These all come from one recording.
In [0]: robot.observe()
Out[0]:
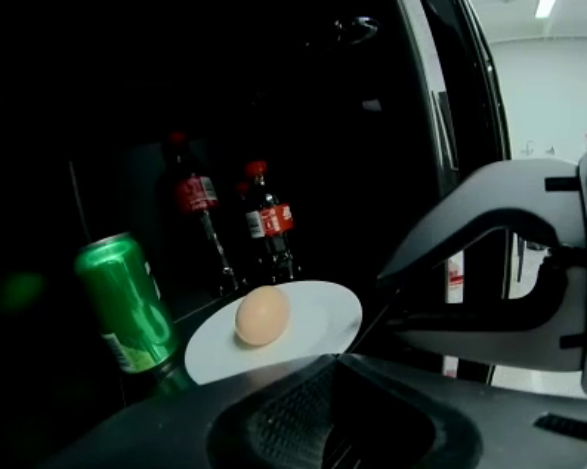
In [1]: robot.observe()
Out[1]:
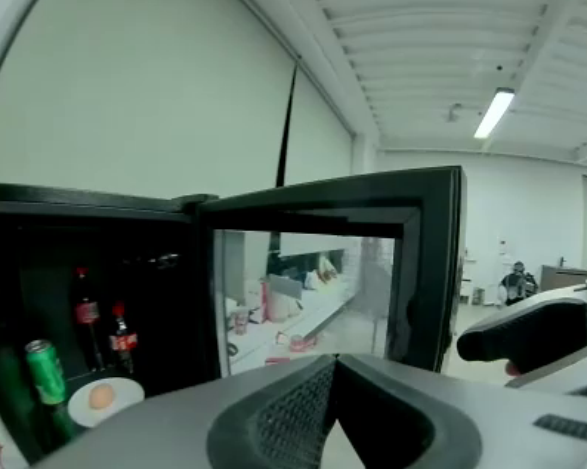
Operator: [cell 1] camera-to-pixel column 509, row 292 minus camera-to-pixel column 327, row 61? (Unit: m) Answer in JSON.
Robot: {"estimate_m": 0.481}
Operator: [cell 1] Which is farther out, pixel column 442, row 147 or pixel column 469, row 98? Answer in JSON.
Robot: {"estimate": "pixel column 442, row 147"}
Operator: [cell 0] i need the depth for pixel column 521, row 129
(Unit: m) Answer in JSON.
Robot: {"estimate_m": 2.261}
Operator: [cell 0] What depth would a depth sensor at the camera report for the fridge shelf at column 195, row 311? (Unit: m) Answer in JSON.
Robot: {"estimate_m": 0.297}
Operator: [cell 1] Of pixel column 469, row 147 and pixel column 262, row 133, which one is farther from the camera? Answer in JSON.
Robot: {"estimate": "pixel column 469, row 147"}
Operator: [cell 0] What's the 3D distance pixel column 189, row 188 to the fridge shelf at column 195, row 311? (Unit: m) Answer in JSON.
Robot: {"estimate_m": 0.166}
